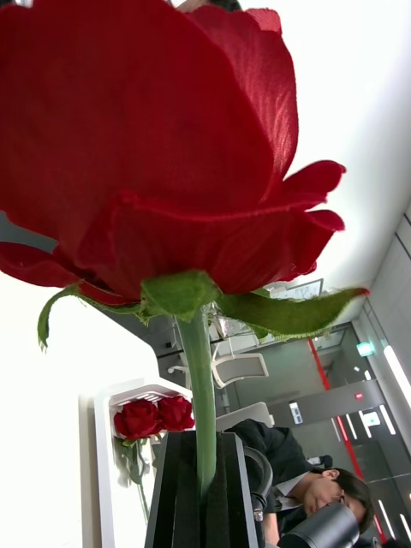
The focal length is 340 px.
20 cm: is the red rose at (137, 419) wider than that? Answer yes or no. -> no
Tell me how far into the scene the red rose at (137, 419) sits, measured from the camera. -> around 0.60 m
